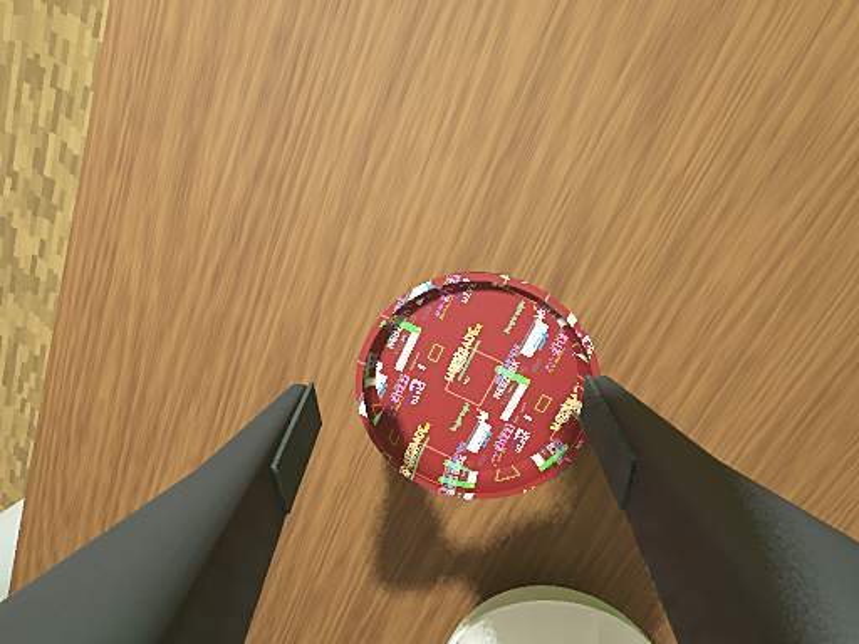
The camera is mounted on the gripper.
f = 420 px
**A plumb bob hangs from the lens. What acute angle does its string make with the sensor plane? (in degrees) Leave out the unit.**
74

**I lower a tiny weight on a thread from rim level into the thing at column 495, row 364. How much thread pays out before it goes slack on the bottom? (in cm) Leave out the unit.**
1.1

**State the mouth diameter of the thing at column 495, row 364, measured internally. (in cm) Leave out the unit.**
9.2

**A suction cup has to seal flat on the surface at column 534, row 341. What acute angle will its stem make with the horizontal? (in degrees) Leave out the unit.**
90

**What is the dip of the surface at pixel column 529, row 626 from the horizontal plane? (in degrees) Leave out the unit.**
0

